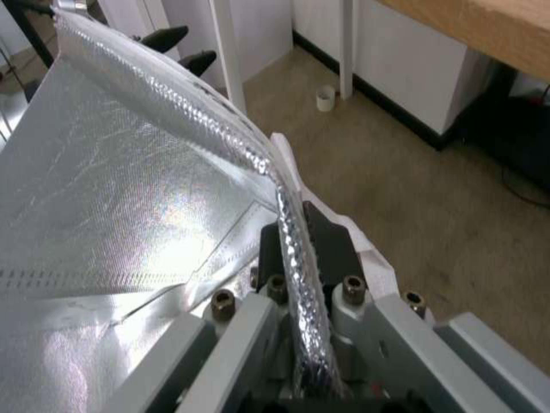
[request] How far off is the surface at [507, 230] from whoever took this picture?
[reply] The depth is 86.5 cm.
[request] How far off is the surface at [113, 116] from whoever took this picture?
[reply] The depth is 15.3 cm.
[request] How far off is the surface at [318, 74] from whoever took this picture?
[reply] The depth is 138.8 cm.
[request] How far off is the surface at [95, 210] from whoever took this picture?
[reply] The depth is 17.2 cm.
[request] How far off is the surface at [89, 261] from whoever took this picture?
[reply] The depth is 18.1 cm.
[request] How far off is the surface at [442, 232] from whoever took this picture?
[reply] The depth is 89.6 cm.
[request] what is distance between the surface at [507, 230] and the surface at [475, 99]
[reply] About 40.1 cm, straight-line.
